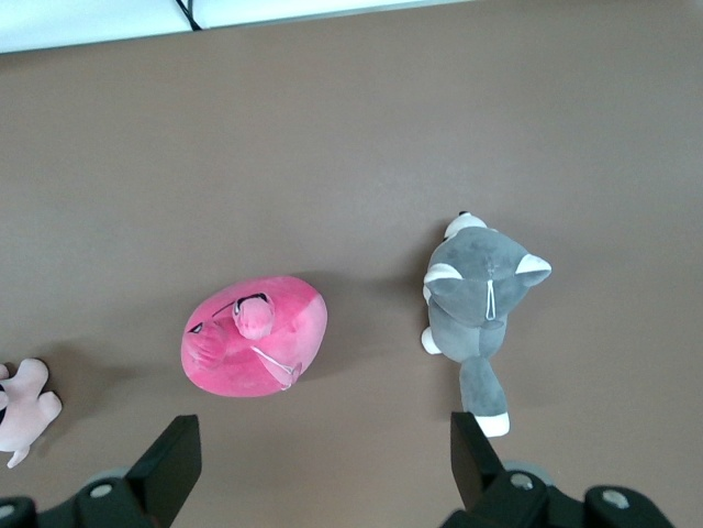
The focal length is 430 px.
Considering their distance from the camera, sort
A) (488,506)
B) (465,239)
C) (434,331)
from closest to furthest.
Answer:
(488,506), (465,239), (434,331)

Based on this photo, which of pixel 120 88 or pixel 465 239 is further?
pixel 120 88

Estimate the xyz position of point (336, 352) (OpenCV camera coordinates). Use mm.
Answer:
(-26, 126, 619)

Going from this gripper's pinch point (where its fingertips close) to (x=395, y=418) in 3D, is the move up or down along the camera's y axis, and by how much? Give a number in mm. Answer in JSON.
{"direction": "down", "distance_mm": 165}

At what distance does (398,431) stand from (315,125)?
1.502 feet

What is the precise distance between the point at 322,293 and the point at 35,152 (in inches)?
17.83

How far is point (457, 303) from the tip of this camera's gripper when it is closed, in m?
0.336

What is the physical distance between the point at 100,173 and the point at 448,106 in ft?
1.645

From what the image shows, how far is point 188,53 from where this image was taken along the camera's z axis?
0.589 m

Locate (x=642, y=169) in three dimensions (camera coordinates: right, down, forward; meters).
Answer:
(0.411, -0.137, 0.601)

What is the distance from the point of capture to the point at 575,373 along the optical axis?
0.621 metres

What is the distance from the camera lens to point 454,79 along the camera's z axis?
1.942 ft

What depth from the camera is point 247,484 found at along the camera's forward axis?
2.069ft

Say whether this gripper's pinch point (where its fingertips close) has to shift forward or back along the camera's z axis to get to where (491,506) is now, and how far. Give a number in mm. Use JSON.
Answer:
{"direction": "back", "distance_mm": 68}

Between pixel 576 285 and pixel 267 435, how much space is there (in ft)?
1.645

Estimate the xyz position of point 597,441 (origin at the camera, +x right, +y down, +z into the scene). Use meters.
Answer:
(0.362, 0.262, 0.628)

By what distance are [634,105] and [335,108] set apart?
1.384 ft

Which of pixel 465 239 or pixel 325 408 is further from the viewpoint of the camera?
pixel 325 408

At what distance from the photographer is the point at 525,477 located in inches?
4.08

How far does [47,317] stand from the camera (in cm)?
61.1

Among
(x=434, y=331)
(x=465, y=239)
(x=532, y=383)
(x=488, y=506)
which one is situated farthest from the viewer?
(x=532, y=383)

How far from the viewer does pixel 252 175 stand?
1.969ft

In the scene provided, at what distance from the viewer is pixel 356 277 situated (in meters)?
0.611

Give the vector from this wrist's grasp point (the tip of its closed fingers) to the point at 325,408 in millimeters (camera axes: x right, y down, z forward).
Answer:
(-31, 150, 460)

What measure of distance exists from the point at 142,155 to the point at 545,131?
0.571 metres

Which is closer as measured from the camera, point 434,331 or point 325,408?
point 434,331

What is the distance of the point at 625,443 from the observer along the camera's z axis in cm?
62.8
